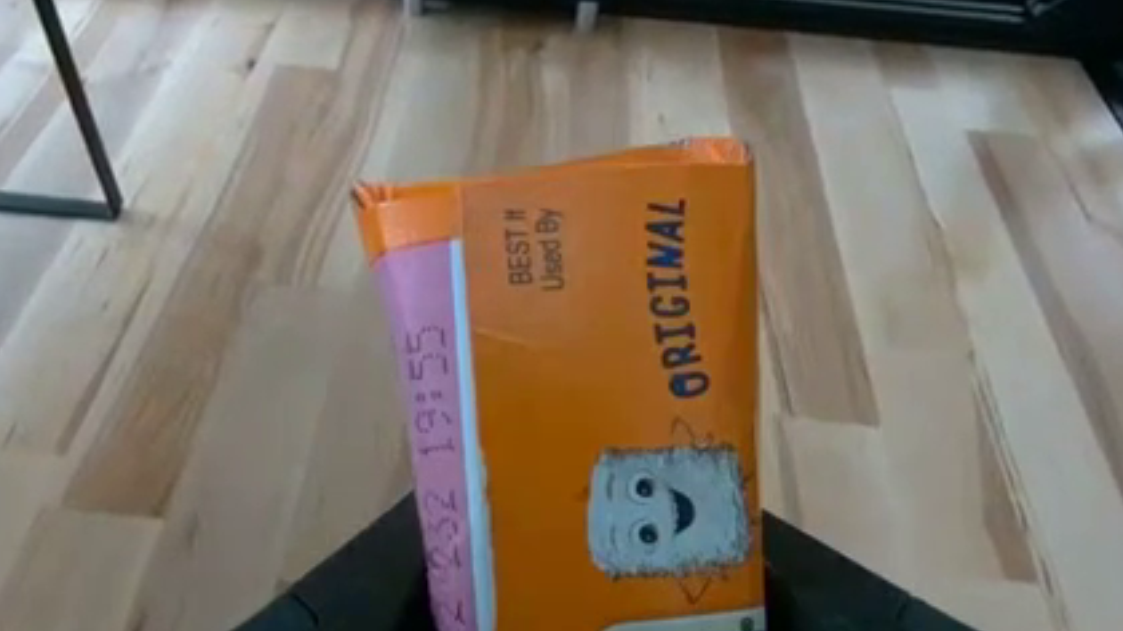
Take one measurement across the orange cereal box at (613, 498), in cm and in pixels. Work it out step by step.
True span ≈ 2.9 cm
Opposite edges: (421, 507), (755, 492)
Span in pixels = √((755 − 421)² + (507 − 492)²) = 334 px
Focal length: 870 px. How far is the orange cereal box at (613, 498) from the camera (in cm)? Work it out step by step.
Distance = focal length × true span ÷ span in pixels = 870 × 2.9 ÷ 334 = 7.6 cm
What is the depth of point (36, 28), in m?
0.504
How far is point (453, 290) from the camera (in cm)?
7.6
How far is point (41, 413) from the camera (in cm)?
33.1
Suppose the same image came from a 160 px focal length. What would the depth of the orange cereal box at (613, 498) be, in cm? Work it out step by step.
Distance = focal length × true span ÷ span in pixels = 160 × 2.9 ÷ 334 = 1.4 cm
